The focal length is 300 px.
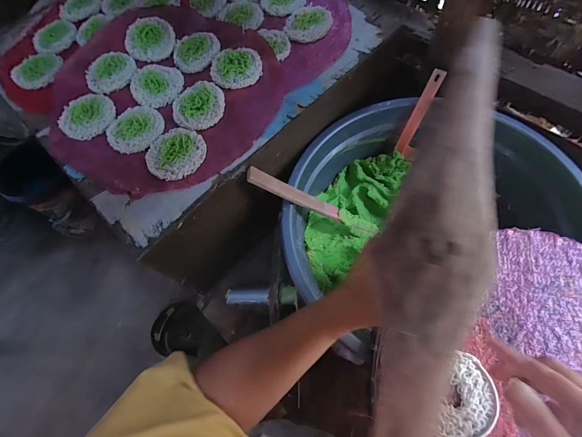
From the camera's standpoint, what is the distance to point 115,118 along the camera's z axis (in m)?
0.437

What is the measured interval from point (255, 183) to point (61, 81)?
0.345 meters

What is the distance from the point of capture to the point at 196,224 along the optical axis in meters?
0.393

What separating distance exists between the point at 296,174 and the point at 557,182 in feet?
1.223

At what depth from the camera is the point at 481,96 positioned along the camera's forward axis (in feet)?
0.652

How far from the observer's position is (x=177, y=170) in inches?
15.32

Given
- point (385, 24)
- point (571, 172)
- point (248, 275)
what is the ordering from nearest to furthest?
point (571, 172)
point (385, 24)
point (248, 275)

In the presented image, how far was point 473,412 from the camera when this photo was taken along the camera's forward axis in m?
0.310

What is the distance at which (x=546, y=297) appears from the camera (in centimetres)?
35.3

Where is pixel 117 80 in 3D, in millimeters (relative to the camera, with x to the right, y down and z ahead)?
(-263, -208, 456)

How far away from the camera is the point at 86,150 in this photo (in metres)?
0.422

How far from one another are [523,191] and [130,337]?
148.3 centimetres

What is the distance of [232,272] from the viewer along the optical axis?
585 millimetres

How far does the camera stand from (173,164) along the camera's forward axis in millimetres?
389

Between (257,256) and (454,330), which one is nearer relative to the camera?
(454,330)

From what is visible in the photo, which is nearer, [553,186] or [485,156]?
[485,156]

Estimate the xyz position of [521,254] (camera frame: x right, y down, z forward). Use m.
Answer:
(0.280, 0.044, 0.370)

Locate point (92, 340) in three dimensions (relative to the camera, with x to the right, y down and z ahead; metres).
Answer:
(-0.856, 0.526, 1.297)

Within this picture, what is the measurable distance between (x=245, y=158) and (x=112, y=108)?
22.4 centimetres

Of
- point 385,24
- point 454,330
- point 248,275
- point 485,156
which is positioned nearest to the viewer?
point 454,330

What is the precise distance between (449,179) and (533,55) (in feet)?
1.927

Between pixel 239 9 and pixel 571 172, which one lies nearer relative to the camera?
pixel 571 172

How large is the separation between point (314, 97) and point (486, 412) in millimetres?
422
